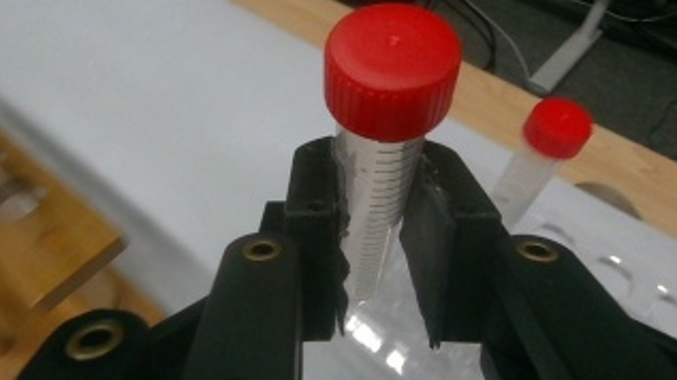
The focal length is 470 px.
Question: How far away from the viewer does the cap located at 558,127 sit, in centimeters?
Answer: 15.8 cm

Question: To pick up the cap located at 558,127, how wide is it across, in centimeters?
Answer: 2.0 cm

